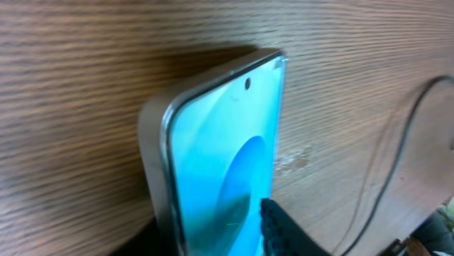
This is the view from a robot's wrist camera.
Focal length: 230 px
Euclidean distance, fingertips → the phone at [207, 127]?
4.7 cm
